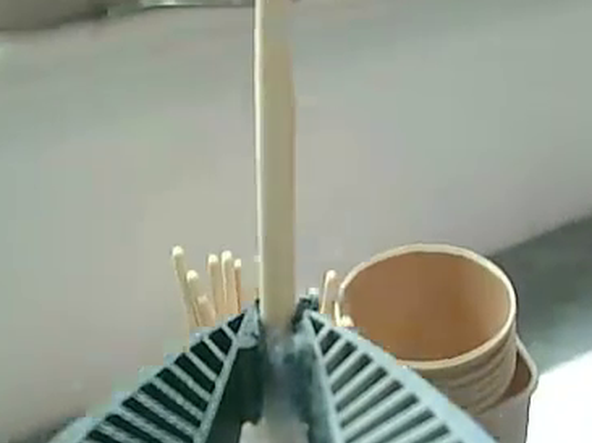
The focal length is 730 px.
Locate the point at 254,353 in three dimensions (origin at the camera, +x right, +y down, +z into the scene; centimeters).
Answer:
(-0.7, 2.3, 12.5)

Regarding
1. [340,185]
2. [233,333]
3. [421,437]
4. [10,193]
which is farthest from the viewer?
[340,185]

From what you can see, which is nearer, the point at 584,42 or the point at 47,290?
the point at 47,290

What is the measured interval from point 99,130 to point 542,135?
361 millimetres

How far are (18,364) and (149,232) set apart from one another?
0.125 meters

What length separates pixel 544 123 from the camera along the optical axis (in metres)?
0.598

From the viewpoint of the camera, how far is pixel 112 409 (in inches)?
4.08

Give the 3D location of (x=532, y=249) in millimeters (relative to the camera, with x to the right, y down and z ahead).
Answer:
(212, 25, 656)

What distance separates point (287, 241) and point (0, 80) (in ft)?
1.007

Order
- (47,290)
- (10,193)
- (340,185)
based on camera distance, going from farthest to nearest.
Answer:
(340,185), (47,290), (10,193)

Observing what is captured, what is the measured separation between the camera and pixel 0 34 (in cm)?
38.2

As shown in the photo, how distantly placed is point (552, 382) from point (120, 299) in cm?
30.8

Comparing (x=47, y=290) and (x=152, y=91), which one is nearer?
(x=152, y=91)

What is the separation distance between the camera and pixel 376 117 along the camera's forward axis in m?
0.524

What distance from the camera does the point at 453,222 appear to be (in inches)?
23.92

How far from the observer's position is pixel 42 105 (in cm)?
41.3

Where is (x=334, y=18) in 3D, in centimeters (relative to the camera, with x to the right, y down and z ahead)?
(2.4, -12.7, 45.5)

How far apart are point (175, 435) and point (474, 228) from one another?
0.547 meters

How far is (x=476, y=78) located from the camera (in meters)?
0.544

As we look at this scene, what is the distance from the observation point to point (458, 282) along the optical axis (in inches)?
13.28

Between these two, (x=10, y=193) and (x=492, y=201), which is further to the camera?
(x=492, y=201)

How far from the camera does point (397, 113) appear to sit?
1.739 ft

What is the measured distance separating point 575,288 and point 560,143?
122 millimetres
